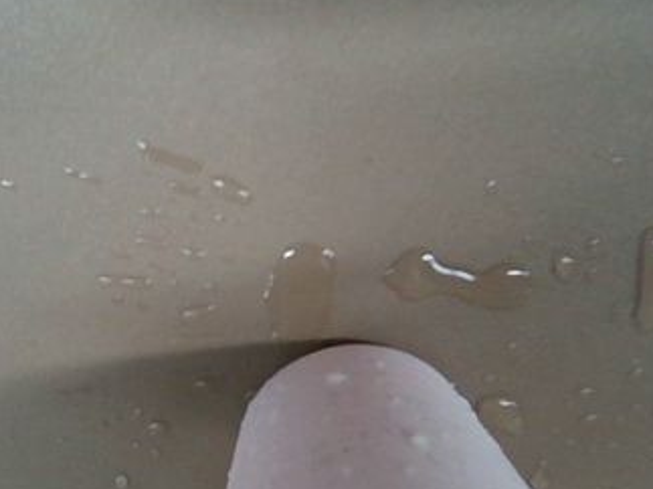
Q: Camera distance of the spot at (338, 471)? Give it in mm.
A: About 134 mm.
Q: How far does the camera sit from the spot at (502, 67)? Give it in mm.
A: Somewhere near 169 mm.
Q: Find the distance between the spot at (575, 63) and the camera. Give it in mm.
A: It's about 170 mm away.
